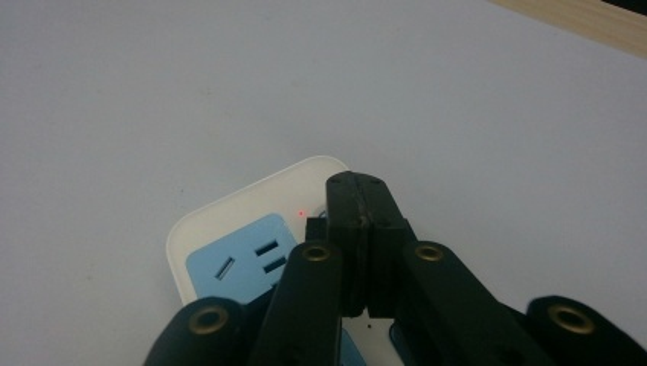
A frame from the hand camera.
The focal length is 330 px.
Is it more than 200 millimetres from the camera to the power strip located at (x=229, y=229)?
No.

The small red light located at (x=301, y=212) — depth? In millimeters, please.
113 millimetres.

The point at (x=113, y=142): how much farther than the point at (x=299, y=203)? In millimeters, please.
50 millimetres.

